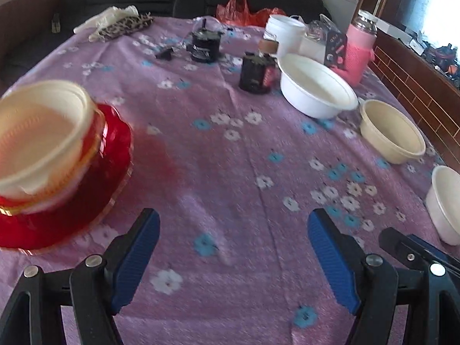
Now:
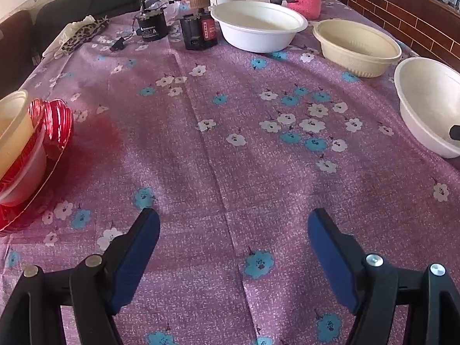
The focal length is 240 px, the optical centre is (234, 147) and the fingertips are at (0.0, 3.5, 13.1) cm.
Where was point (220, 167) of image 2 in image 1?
[277, 228]
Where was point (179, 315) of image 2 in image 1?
out of view
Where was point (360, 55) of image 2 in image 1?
[394, 145]
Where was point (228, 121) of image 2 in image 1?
[283, 183]
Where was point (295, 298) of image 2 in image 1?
[333, 344]
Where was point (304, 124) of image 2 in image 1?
[344, 200]
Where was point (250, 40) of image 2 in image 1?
[307, 104]
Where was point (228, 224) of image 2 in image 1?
[283, 282]
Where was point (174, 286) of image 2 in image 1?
[234, 331]
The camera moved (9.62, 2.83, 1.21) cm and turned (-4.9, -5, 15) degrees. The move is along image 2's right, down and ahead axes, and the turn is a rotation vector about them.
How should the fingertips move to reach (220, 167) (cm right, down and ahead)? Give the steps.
Match in image 1: (277, 228)
Lens distortion: small
With the camera's turn undone = (277, 228) rotated by (4.9, 5, -15) degrees = (315, 191)
Parallax in x = 315 - 220 = 95 px
Pixels from centre = 315 - 234 = 81 px
Depth = (focal length * move right - pixels from centre * move ahead) / parallax = (240 * 9.62 - 81 * 1.21) / 95 = (2308.8 - 98.01) / 95 = 2210.79 / 95 = 23.3 cm
Right of the camera = (x - centre x) * depth / focal length = (220 - 234) * 23.3 / 240 = -1.4 cm
Down from the camera = (y - centre y) * depth / focal length = (167 - 147) * 23.3 / 240 = 1.9 cm
Offset = (right, down, depth) - fingertips = (-1.4, 1.9, 23.3) - (0.0, 3.5, 13.1) = (-1.4, -1.6, 10.2) cm
If I closed now, would that point be between the fingertips? no
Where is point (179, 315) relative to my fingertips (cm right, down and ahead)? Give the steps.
Match in image 1: out of view, so can't triangulate
Estimated depth: about 13.8 cm
Right of the camera: about -3.9 cm
Down from the camera: about 12.1 cm
Offset = (right, down, depth) - fingertips = (-3.9, 12.1, 13.8) - (0.0, 3.5, 13.1) = (-3.9, 8.6, 0.7) cm
If I closed now, would that point be between the fingertips? no
